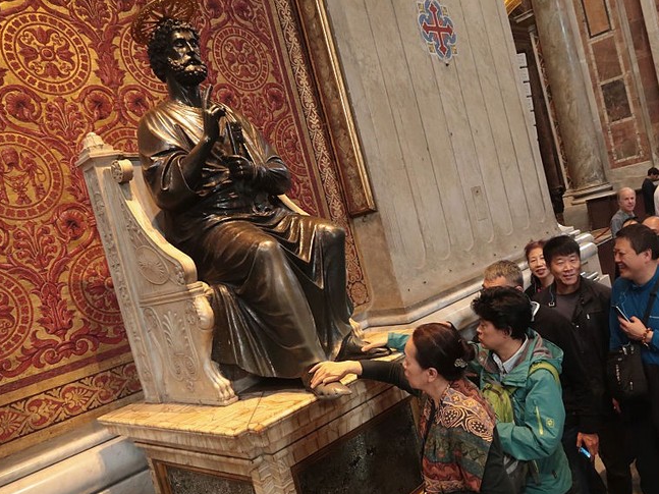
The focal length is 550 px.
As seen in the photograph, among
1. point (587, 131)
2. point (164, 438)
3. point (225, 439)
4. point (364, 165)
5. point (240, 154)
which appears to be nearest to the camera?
point (225, 439)

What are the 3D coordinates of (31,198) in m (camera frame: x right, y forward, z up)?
(-1.44, 2.78, 0.23)

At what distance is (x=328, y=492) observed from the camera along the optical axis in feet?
6.60

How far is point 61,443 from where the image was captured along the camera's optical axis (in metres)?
2.56

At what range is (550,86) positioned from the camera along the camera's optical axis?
380 inches

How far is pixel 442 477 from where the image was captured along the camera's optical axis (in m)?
1.52

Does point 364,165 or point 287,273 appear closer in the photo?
point 287,273

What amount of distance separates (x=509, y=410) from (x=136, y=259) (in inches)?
64.8

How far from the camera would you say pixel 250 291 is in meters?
2.17

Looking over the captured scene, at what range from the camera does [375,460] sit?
7.23 feet

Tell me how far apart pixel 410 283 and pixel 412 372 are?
200cm

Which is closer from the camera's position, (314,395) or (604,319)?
(314,395)

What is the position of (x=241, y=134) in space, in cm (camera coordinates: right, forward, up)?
(-39, 250, 50)

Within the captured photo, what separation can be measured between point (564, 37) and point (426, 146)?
22.9ft

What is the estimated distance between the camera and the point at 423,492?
2.34 meters

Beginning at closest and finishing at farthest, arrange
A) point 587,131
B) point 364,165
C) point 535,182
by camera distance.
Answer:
point 364,165 → point 535,182 → point 587,131

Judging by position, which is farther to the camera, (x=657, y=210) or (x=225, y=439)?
(x=657, y=210)

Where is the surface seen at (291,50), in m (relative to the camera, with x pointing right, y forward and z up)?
(-0.25, 3.79, 1.33)

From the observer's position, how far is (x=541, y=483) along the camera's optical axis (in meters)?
1.76

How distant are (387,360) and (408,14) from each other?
272cm

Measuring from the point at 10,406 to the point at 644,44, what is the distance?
1058 centimetres

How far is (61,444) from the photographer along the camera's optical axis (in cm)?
255

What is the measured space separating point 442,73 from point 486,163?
77 cm
